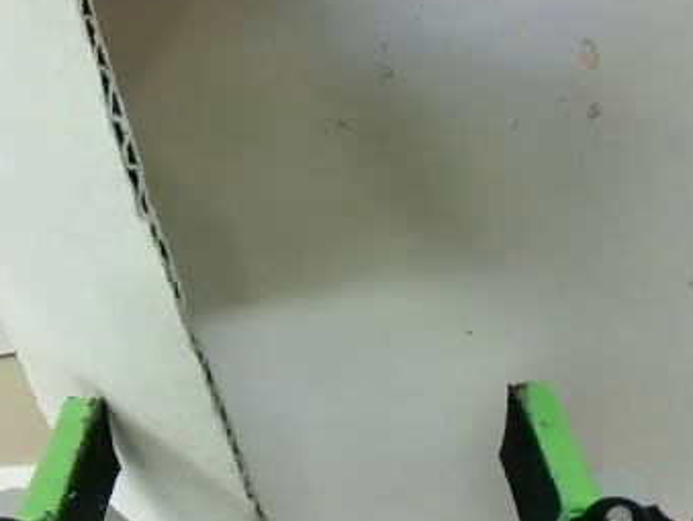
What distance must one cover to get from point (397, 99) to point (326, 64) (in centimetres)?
3.0

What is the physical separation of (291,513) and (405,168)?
0.180 meters

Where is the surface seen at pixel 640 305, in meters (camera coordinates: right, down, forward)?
(0.125, 0.021, 0.299)

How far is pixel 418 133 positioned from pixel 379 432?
13.5 cm

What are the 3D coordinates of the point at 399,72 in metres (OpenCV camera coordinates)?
(0.020, -0.069, 0.267)

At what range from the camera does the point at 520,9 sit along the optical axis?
0.256 meters

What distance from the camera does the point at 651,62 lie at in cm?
26.1

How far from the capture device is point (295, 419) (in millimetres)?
327

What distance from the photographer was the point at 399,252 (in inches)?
11.57

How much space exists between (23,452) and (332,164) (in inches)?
6.17

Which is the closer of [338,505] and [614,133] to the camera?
[614,133]

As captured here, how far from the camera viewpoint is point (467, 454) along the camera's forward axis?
331 mm

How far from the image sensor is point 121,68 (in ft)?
0.885

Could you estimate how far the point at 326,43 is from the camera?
0.865 ft

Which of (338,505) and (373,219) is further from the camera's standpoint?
(338,505)

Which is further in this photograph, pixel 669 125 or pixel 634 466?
pixel 634 466

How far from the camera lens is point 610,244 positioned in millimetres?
289

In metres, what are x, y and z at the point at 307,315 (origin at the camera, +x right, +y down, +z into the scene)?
(-0.016, 0.023, 0.306)

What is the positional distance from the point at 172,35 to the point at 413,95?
93 millimetres

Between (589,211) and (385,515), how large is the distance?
17.4 centimetres

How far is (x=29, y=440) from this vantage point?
24.8 cm
